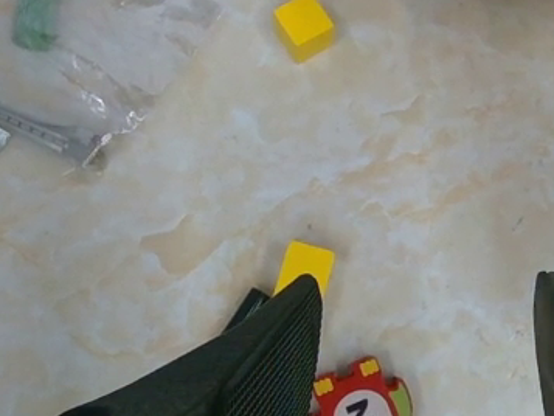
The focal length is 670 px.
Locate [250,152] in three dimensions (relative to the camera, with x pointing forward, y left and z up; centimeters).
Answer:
(39.0, 1.3, 3.1)

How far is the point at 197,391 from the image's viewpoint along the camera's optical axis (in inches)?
3.37

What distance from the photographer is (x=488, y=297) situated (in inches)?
14.46

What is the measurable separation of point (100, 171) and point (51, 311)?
7.7cm

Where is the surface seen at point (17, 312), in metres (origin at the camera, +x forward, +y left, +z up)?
(0.379, 0.129, -0.053)

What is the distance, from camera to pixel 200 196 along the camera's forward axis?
0.387 m

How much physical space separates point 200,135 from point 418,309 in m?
0.156

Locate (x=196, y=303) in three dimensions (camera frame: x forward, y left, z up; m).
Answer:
(0.375, 0.041, -0.051)

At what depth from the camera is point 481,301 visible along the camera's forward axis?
36.7cm

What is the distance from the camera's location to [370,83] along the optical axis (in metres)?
0.396

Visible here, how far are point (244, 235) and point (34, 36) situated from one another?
0.152m

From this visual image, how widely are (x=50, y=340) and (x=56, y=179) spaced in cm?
8.5

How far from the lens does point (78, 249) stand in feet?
1.259

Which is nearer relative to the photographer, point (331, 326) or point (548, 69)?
point (331, 326)

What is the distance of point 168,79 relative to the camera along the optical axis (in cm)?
39.4

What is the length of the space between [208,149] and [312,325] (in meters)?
0.267

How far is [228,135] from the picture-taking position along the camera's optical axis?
1.289ft

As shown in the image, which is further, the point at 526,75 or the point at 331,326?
the point at 526,75

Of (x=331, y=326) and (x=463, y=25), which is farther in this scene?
(x=463, y=25)

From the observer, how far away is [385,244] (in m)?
0.376

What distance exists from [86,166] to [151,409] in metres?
0.325
